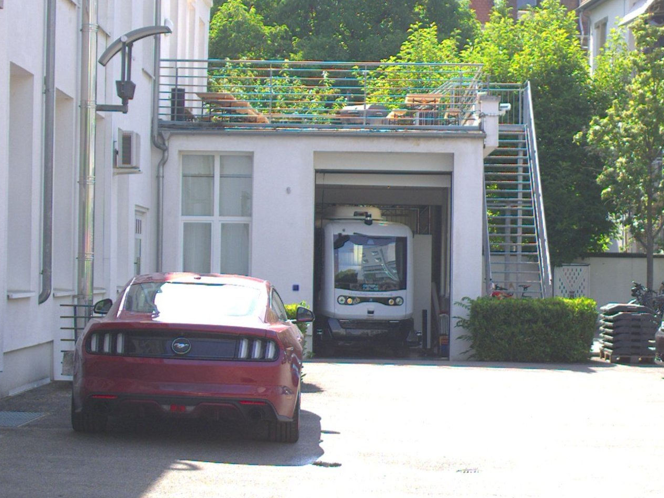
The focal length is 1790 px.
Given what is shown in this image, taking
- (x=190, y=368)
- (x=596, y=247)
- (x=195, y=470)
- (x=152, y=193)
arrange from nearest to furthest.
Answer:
(x=195, y=470)
(x=190, y=368)
(x=152, y=193)
(x=596, y=247)

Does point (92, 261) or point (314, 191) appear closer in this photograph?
point (92, 261)

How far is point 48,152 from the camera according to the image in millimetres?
19835

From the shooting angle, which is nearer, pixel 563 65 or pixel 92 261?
pixel 92 261

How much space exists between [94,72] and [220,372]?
9514 millimetres

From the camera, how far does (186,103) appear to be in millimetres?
35025

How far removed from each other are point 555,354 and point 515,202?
28.5ft

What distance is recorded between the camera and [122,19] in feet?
83.2

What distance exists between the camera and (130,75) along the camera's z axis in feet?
83.9

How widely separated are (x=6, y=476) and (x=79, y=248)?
34.9ft

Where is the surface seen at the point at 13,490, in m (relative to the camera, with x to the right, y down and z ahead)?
(-1.99, 1.51, 11.26)

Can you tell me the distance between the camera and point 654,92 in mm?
37781

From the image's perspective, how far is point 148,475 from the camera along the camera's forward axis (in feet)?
40.9

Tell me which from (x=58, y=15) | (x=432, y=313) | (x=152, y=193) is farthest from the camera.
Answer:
(x=432, y=313)

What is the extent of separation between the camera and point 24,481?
11.7m

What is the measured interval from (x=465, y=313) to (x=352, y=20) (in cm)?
2715

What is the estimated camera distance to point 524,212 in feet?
123

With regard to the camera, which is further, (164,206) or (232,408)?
(164,206)

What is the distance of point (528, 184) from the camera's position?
138 ft

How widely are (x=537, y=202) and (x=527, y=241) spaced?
2.72 m

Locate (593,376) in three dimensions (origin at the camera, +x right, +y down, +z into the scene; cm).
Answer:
(369, 179, 2519)

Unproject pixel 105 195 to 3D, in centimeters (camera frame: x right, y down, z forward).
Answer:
(-284, -66, 2257)

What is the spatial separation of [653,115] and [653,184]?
1.43 meters
